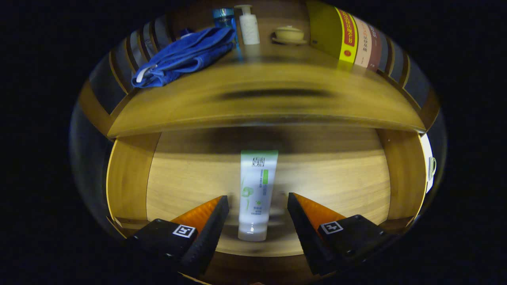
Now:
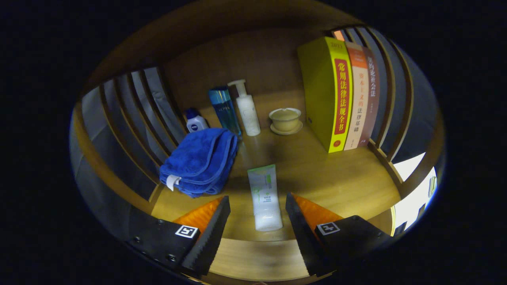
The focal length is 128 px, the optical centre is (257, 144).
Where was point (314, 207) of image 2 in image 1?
on the gripper
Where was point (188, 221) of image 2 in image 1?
on the gripper
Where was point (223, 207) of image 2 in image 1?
on the gripper
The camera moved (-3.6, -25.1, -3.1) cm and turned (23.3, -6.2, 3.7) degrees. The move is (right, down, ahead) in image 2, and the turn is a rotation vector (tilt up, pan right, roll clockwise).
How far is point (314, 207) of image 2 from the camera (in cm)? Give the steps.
Same point in image 1: it moves with the camera, so can't triangulate
Depth ~ 10.2 cm
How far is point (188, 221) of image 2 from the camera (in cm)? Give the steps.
Same point in image 1: it moves with the camera, so can't triangulate
Depth ~ 7.8 cm
